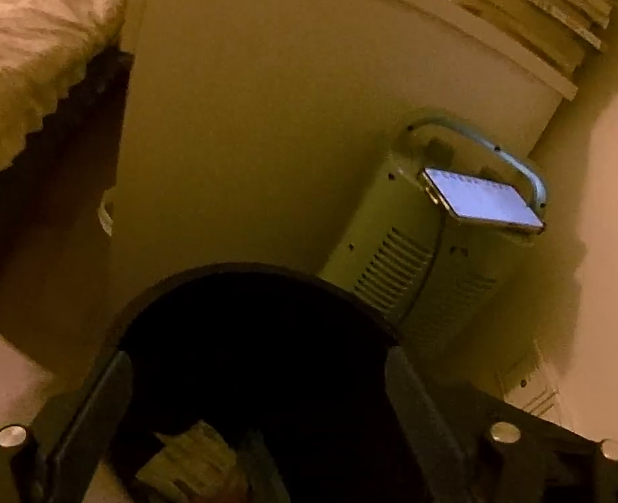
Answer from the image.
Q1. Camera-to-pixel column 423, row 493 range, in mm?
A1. 281

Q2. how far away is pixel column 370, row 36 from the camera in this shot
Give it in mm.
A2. 412

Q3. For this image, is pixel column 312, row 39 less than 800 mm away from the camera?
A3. Yes.

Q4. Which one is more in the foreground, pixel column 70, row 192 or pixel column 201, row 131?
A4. pixel column 201, row 131

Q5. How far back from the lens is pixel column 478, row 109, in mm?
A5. 485

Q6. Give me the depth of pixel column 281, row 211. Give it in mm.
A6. 571

